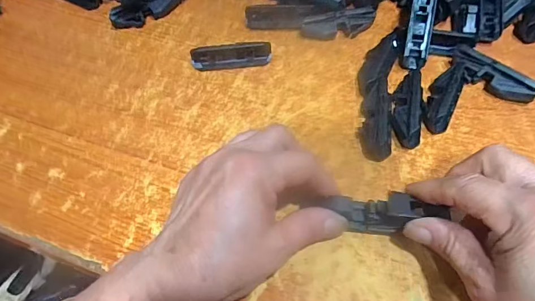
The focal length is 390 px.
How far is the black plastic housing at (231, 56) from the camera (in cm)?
37.1
